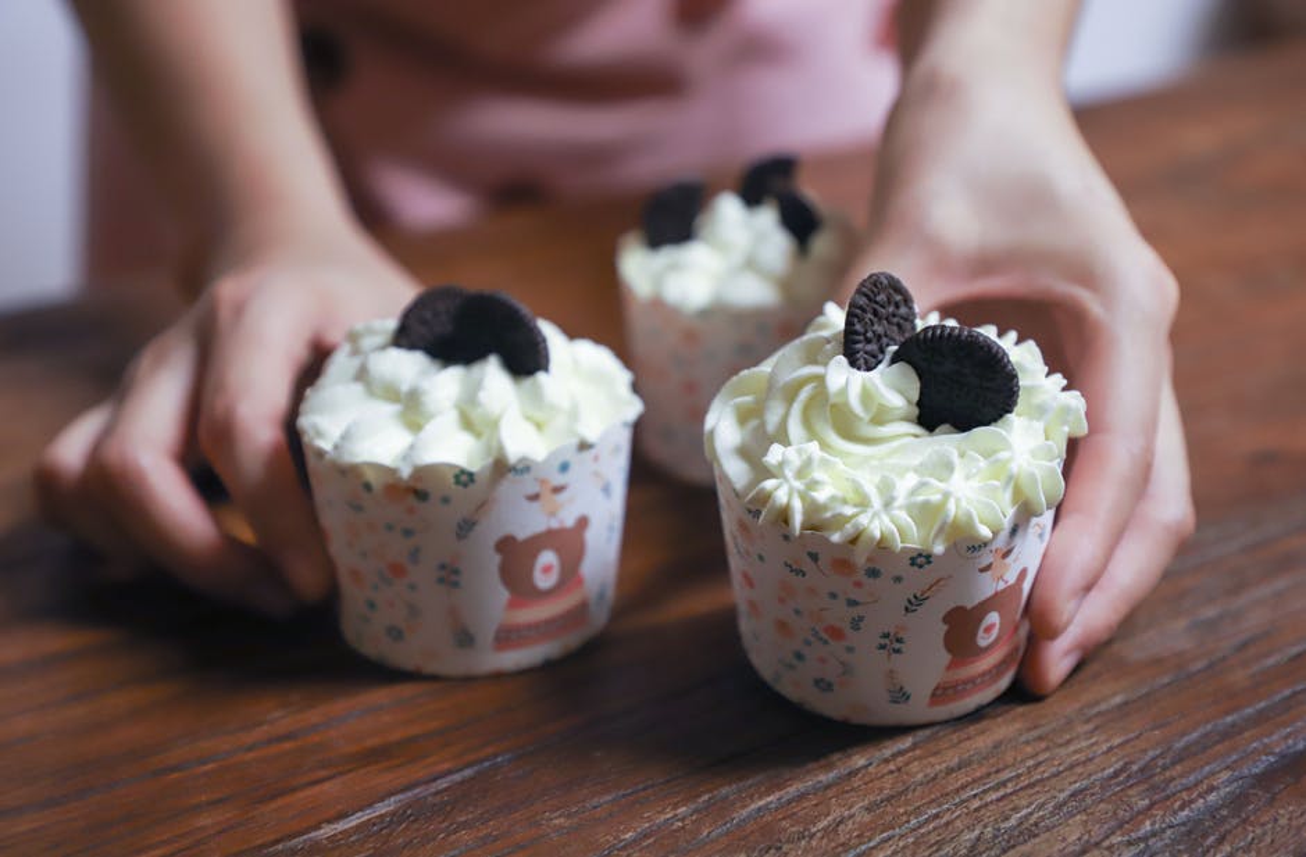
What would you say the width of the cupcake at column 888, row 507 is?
6.1 centimetres.
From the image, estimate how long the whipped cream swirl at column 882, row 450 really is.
6.5 centimetres.
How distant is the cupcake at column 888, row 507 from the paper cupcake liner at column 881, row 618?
2.5 centimetres.
